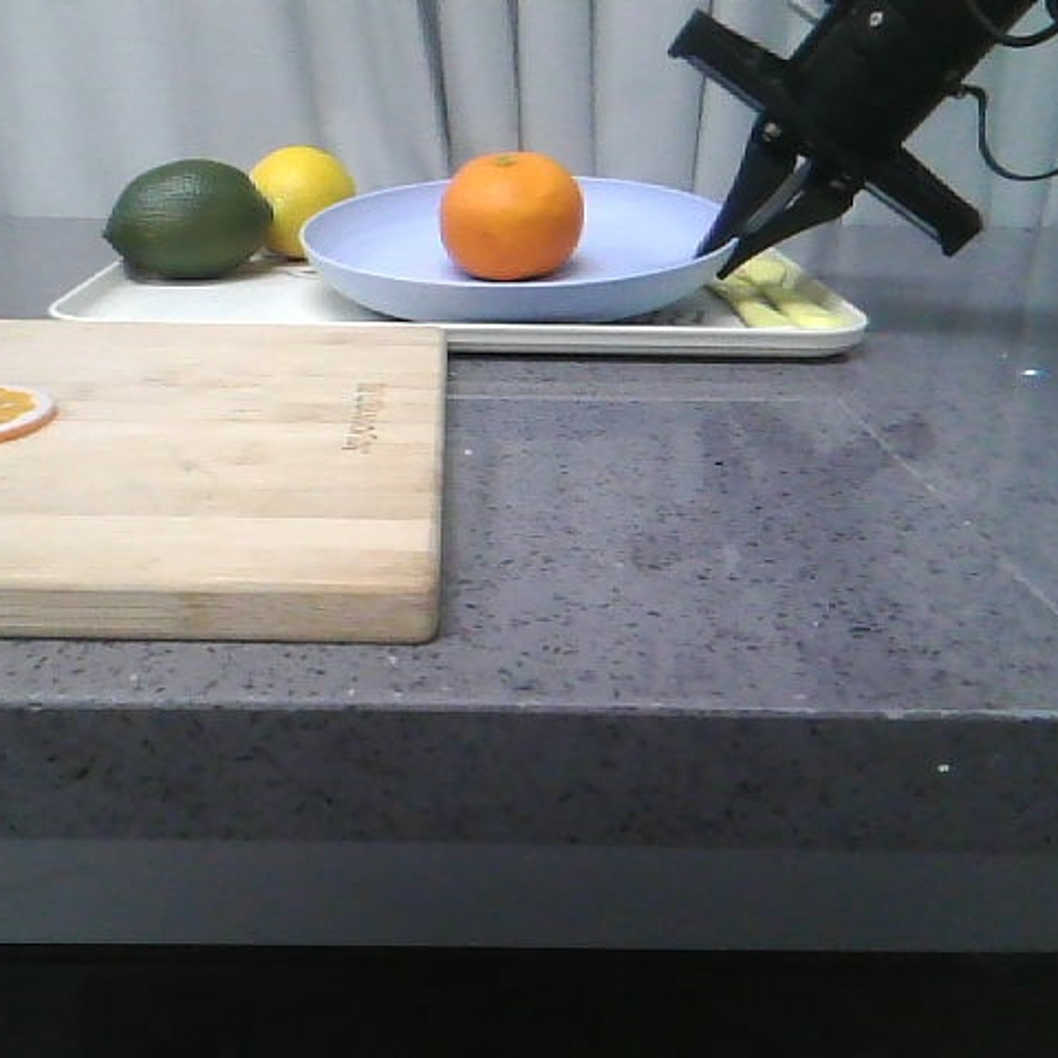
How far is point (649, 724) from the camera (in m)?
0.242
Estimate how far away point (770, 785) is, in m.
0.249
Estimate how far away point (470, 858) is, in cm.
28.3
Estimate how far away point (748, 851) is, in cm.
28.3
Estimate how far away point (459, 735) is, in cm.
24.4
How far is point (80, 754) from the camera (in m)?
0.248
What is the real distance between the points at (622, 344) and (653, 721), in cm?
26.5
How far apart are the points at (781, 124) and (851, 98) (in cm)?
3.1
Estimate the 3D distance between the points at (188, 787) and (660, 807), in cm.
10.9
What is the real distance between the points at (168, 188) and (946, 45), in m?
0.381
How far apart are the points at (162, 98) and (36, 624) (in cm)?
64.6
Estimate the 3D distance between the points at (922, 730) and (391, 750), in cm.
11.9
